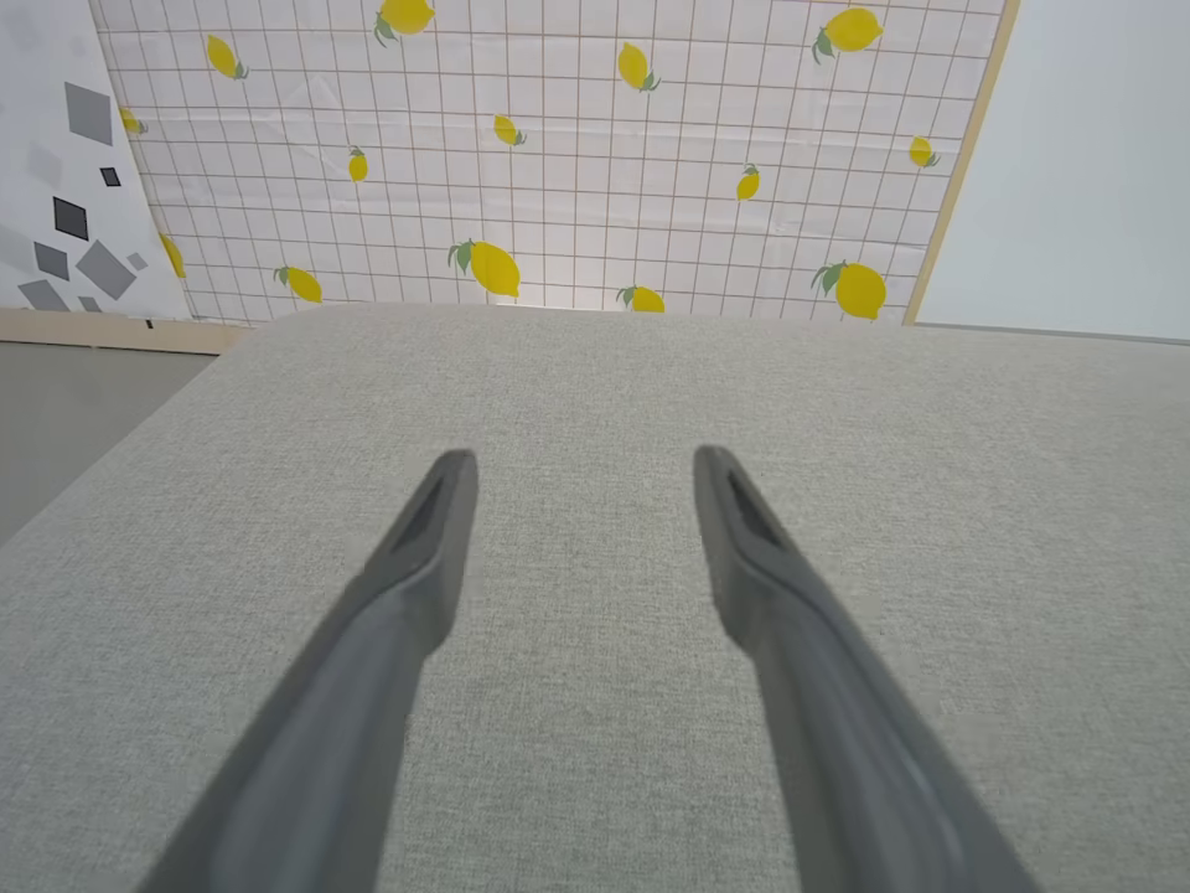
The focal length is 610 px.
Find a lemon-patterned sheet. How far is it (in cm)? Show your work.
Position in the image: (669, 156)
Opposite edges: (139, 161), (955, 161)
Apparent span = 955 - 139 = 816 px
Real span ~ 124.6 cm
Distance from the camera = focal length * real span / apparent span = 610 * 124.6 / 816 = 93.1 cm
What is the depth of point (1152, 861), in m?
0.170
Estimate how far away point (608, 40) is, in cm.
80.3
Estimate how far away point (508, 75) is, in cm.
83.6
